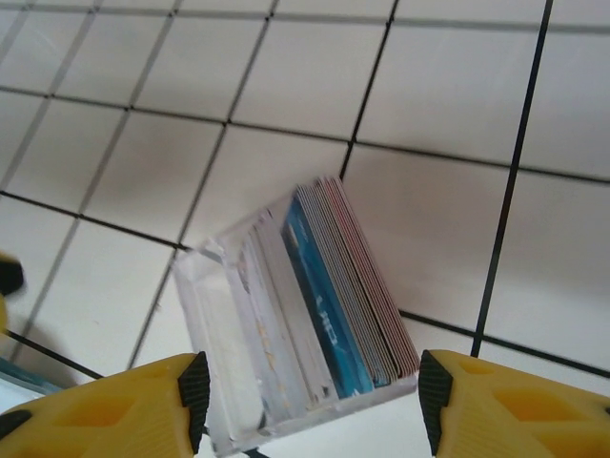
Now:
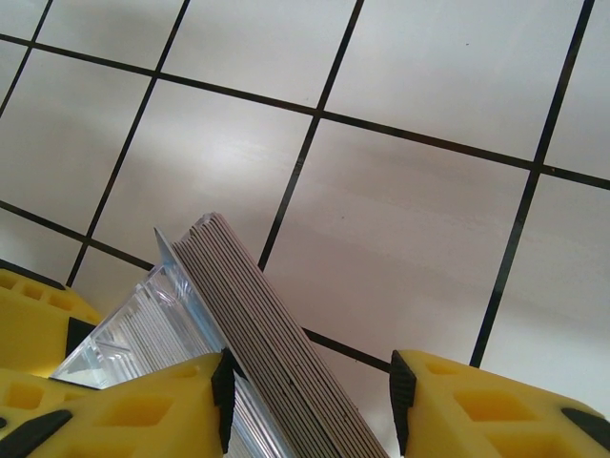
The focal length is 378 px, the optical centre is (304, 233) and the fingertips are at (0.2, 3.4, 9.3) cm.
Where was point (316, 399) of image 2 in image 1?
[374, 297]
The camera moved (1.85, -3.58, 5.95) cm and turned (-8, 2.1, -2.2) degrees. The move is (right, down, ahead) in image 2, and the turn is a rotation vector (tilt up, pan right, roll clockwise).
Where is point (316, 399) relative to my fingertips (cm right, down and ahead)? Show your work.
In image 1: (374, 297)
Lens distortion: small
With the camera's turn undone = (374, 297) rotated by (8, -2.1, 2.2) degrees = (357, 246)
Parallax in y = 246 - 399 = -153 px
Pixels from centre = 246 - 233 = 13 px
Depth = (focal length * move down - pixels from centre * move ahead) / parallax = (378 * (-3.58) - 13 * 5.95) / (-153) = (-1353.24 - 77.35) / (-153) = -1430.59 / (-153) = 9.4 cm
Right of the camera = (x - centre x) * depth / focal length = (316 - 304) * 9.4 / 378 = 0.3 cm
Down from the camera = (y - centre y) * depth / focal length = (399 - 233) * 9.4 / 378 = 4.1 cm
From the fingertips = (right, down, depth) - fingertips = (0.3, 4.1, 9.4) - (0.2, 3.4, 9.3) = (0.1, 0.7, 0.1) cm
Would the fingertips close on that exact spot? yes
